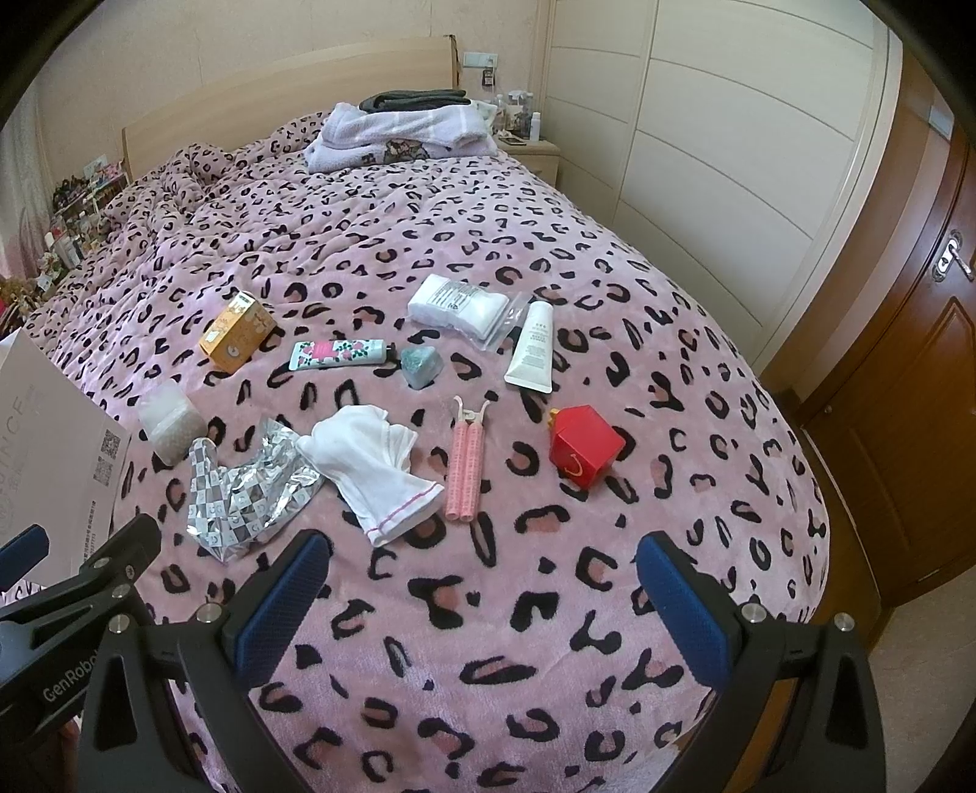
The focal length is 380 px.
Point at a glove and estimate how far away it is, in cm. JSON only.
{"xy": [373, 467], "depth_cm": 25.7}
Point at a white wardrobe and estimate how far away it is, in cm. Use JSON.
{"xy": [732, 153], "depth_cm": 61.9}
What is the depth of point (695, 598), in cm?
7.3
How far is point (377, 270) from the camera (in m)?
0.45
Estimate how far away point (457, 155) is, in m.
0.82
